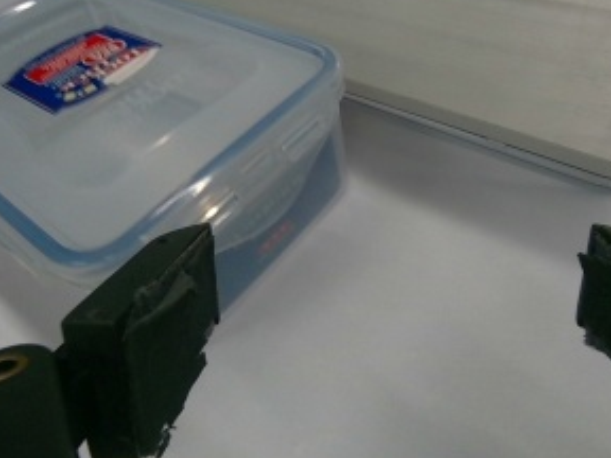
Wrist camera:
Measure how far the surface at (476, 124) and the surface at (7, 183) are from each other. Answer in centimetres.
roughly 19.0 cm

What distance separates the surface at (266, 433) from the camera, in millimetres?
roughly 161 mm

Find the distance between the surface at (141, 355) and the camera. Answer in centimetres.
roughly 6.9 cm

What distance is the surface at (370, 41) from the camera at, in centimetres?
roughly 27.2 cm

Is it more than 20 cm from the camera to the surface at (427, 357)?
no

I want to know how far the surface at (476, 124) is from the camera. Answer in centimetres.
roughly 21.5 cm

